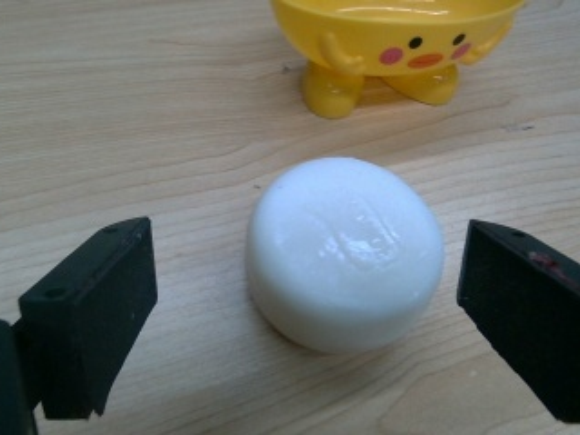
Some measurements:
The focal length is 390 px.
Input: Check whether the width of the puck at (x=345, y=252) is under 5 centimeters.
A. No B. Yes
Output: A
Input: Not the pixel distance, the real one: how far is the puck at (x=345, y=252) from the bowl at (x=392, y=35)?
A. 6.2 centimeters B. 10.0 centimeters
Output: B
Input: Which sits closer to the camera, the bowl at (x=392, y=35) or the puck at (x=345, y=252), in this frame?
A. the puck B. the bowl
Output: A
